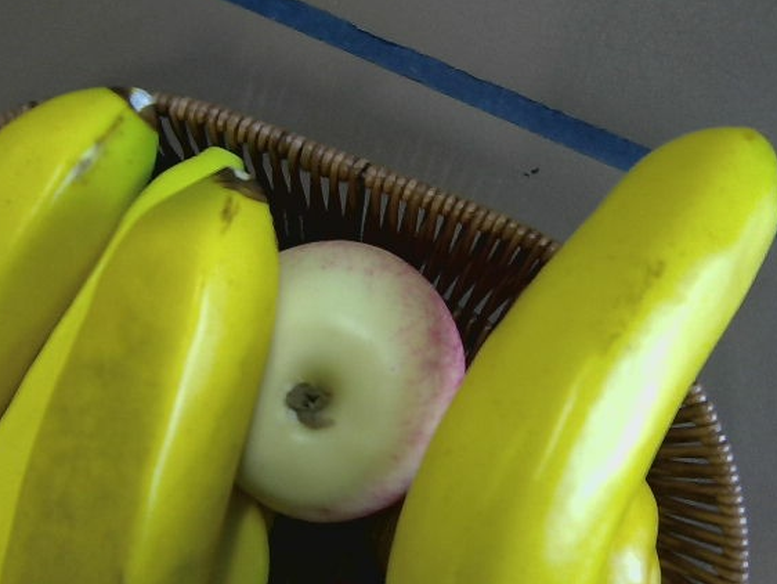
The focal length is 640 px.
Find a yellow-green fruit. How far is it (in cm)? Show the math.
Position in the image: (556, 422)
Edges: (480, 350), (663, 435)
Size in the image = √((663 - 480)² + (435 - 350)²) = 202 px
Real size ≈ 3.7 cm
Distance from the camera = focal length × real size / size in the image = 640 × 3.7 / 202 = 11.7 cm
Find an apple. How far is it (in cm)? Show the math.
Position in the image: (367, 361)
Edges: (332, 521), (384, 250)
Size in the image = √((384 - 332)² + (521 - 250)²) = 276 px
Real size ≈ 7.5 cm
Distance from the camera = focal length × real size / size in the image = 640 × 7.5 / 276 = 17.4 cm
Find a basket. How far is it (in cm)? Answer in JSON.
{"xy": [480, 256], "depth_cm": 19.3}
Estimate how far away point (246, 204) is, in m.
0.146
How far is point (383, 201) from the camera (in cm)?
19.4
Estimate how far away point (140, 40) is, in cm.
24.0
